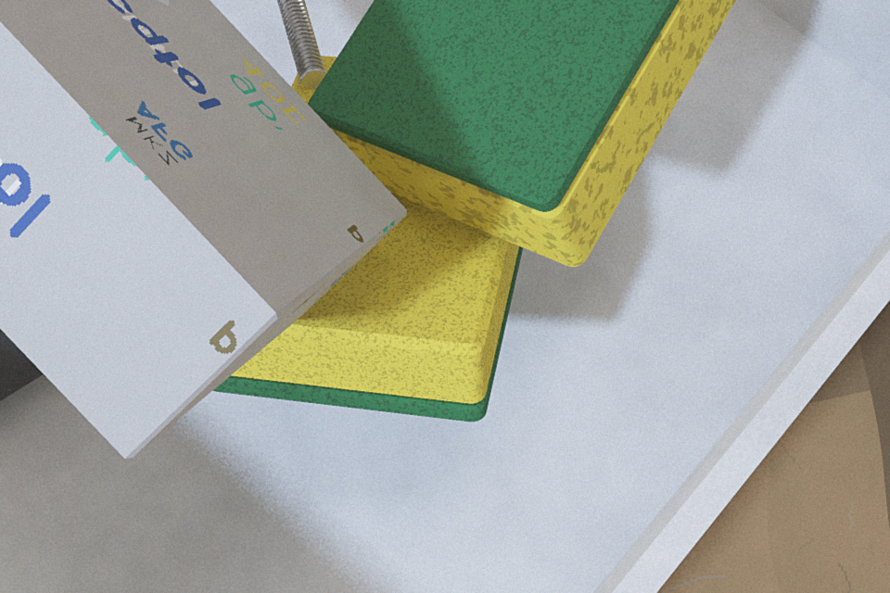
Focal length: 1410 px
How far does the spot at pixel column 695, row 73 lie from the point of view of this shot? In this image, the depth of the spot at pixel column 695, row 73 is roughly 478 millimetres.
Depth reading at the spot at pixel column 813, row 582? The depth of the spot at pixel column 813, row 582 is 418 millimetres.
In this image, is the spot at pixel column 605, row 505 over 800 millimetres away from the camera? No
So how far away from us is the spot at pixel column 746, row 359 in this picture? The camera is separated from the spot at pixel column 746, row 359 by 440 millimetres.
